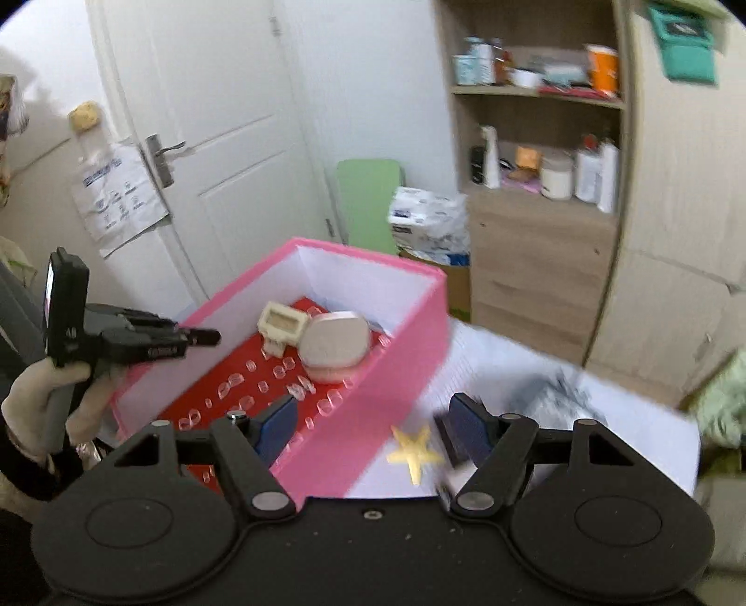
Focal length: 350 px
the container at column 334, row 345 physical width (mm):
76
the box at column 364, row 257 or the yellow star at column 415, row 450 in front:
yellow star
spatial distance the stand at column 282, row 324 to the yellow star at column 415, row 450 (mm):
192
